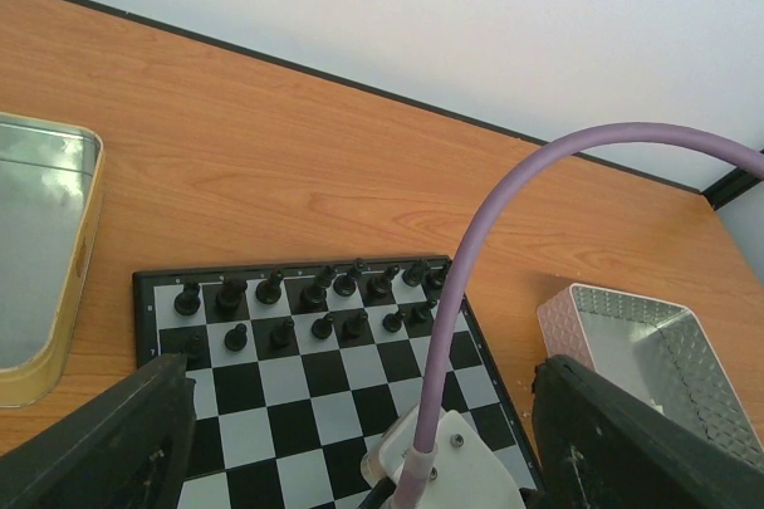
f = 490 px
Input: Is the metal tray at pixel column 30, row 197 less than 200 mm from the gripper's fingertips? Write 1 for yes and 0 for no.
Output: 0
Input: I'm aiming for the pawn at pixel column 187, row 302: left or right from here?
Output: Left
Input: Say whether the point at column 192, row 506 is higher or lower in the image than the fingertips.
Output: Lower
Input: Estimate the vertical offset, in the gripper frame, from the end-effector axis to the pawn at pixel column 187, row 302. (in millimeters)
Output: Down 129 mm
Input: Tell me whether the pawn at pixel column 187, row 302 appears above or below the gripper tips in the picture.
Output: Above
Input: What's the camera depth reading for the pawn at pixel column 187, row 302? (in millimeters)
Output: 339 mm
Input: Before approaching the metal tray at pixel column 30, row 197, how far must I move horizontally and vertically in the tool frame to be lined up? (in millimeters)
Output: Left 248 mm and down 73 mm
